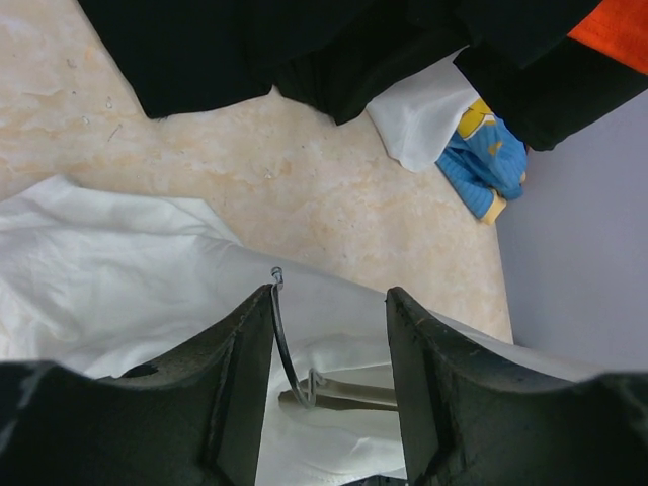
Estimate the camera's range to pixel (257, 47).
0.356 m

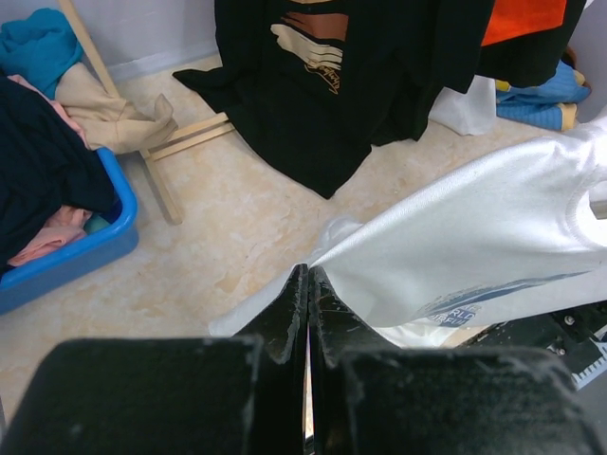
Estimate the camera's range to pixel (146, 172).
0.637 m

